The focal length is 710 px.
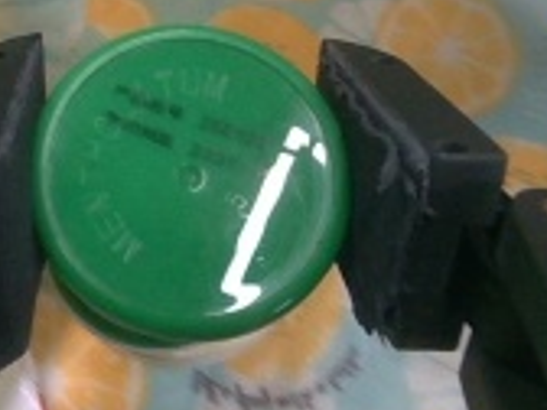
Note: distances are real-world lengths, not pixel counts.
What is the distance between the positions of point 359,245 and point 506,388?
0.89 inches

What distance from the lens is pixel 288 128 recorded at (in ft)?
0.28

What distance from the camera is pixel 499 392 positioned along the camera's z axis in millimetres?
84

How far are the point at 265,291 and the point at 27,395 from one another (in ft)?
0.38

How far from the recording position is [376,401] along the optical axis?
8.10 inches

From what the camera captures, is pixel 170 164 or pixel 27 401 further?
pixel 27 401

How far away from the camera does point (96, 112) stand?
0.262 feet

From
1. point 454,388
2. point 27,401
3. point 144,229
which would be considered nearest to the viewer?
point 144,229

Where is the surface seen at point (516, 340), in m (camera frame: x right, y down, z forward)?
(0.025, 0.014, 0.081)

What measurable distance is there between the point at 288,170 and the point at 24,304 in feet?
0.11

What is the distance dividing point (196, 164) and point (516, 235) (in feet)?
0.11

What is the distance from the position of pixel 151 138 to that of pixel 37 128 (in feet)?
0.04

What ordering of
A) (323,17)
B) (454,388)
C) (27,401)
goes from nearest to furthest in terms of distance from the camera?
(27,401) < (454,388) < (323,17)

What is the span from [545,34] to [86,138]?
0.22m

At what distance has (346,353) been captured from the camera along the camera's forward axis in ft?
0.68

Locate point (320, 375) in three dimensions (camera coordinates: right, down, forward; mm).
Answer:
(12, 47, 204)

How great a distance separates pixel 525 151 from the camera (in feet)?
0.81

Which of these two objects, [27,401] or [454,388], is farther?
[454,388]

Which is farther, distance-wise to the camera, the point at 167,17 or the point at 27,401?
the point at 167,17

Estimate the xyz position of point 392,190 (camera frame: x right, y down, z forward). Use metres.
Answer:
(0.013, -0.002, 0.087)

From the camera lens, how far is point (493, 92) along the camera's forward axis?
0.25 metres

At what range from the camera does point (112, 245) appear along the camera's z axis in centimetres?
7.7

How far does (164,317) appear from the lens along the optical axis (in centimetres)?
7.7
